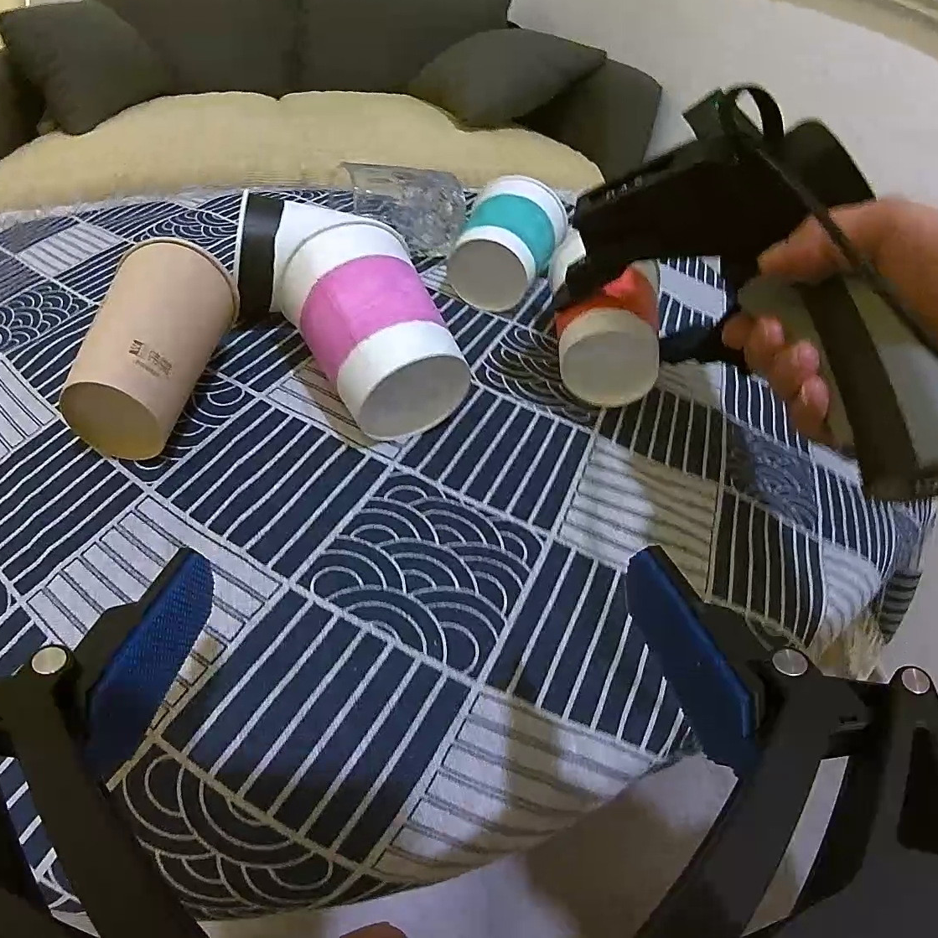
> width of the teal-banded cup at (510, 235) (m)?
Approximately 0.06 m.
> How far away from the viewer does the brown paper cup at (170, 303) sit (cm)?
Approximately 20 cm.
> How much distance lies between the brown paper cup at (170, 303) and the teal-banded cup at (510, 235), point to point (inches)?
Approximately 8 in.
